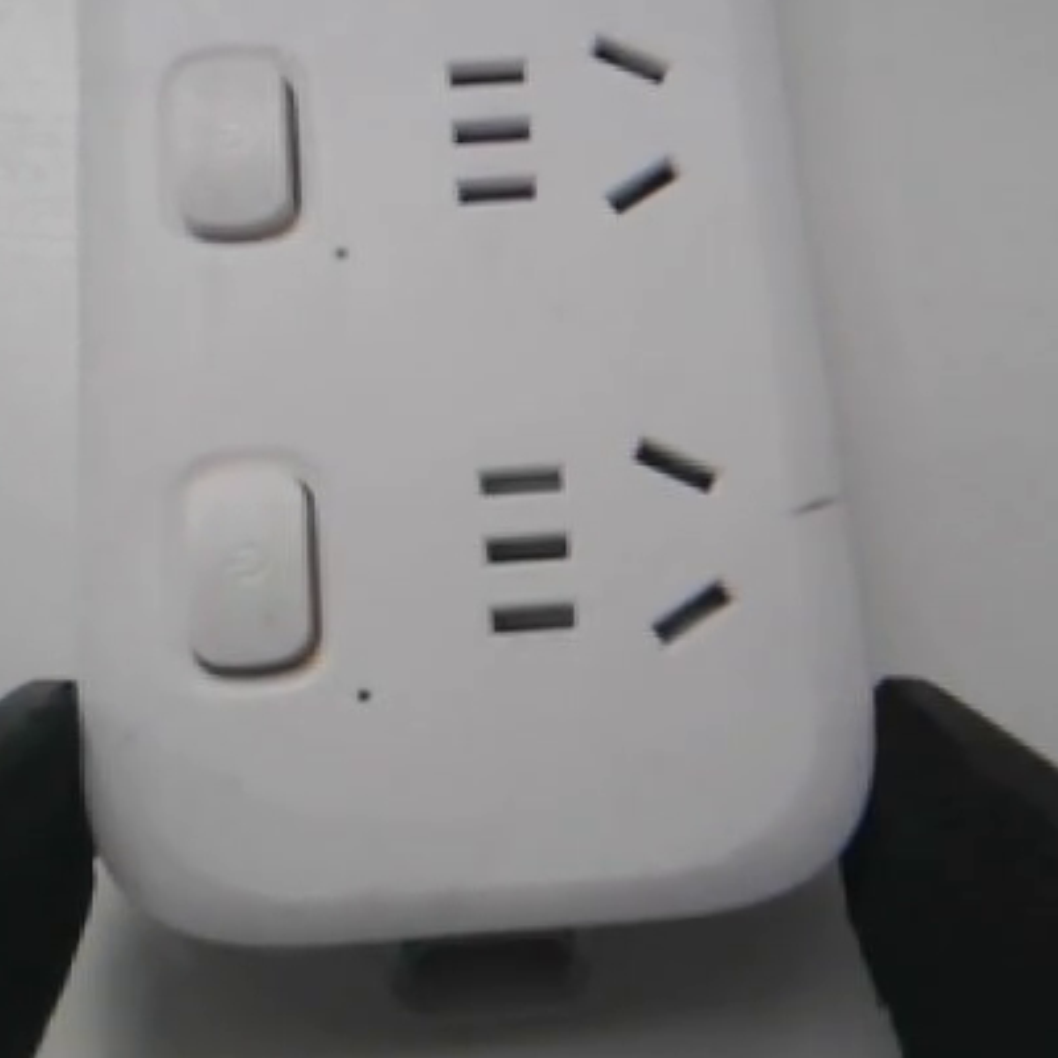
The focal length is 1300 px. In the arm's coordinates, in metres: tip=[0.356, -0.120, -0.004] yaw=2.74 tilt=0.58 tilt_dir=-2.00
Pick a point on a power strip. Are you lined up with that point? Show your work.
Power strip: at (474, 384)
Where the gripper would land: (486, 830)
Gap right in the picture ≈ -0.002 m
Gap up in the picture ≈ 0.040 m
Picture right, in the arm's axes = (cos(yaw), sin(yaw)) = (cos(2.74), sin(2.74)) = (-0.920, 0.391)
Picture up, in the arm's axes = (-sin(yaw), cos(yaw)) = (-0.391, -0.920)
Move = gap right × picture right + gap up × picture up = -0.002 × (-0.920, 0.391) + 0.040 × (-0.391, -0.920) = (-0.014, -0.038) m
New position = tip + move = (0.356, -0.120) + (-0.014, -0.038) = (0.342, -0.158) m
Length of the move = √((-0.014)² + (-0.038)²) = 0.040 m
Lined up (within 0.02 m)? 0.040 ≥ 0.02, so no
